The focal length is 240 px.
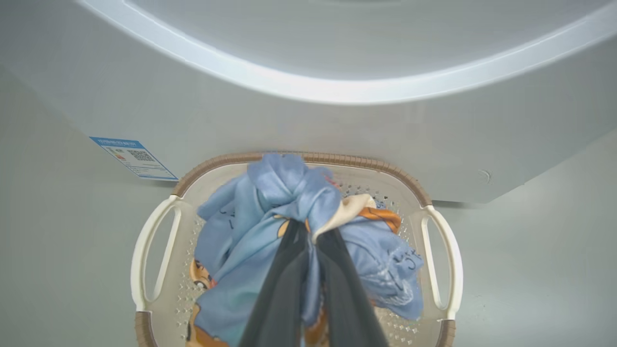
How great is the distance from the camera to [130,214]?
0.370 metres

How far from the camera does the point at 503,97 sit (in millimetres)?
188

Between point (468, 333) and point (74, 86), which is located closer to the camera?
point (74, 86)

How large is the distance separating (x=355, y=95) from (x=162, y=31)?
15.6 cm

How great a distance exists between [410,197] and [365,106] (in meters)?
0.130

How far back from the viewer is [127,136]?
0.854 ft

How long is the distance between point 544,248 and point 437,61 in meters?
0.441

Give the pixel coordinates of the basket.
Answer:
(308, 158)

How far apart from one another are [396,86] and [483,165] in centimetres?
17.9

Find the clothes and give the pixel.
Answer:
(284, 188)

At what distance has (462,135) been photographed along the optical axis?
237 millimetres

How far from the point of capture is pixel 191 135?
0.845ft

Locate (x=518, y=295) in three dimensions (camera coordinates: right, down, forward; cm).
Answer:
(32.9, 20.2, 35.4)

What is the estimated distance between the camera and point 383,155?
0.912ft

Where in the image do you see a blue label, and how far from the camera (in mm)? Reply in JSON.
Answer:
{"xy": [132, 157], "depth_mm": 302}

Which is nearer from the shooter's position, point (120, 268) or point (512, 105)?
point (512, 105)

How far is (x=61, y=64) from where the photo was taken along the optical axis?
0.173 meters

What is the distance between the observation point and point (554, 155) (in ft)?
0.866

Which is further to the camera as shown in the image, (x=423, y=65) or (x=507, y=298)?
(x=507, y=298)

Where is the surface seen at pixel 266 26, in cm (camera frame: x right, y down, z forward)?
(-3.0, -10.0, 16.8)
